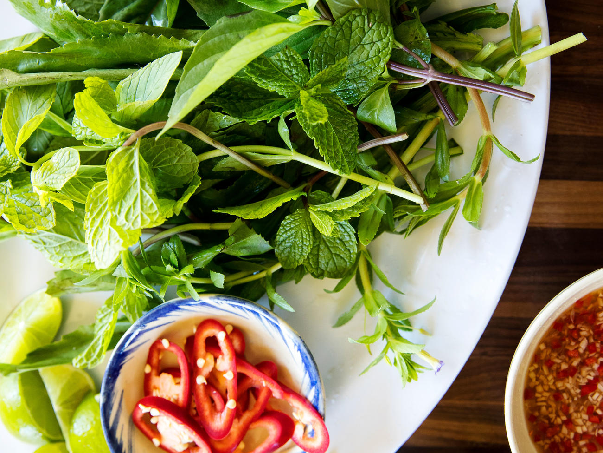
Input: the depth at the sliced red chili pepper at [201, 374]?
Output: about 10.8 inches
Input: what depth is the lime wedge at [66, 391] at
Output: about 11.7 inches
Input: How far is the green stem at [330, 170] from me, looking through this camera?
Output: about 9.0 inches
Input: Work out how far point [115, 236] is from the camera's viewpoint.
Output: about 7.9 inches
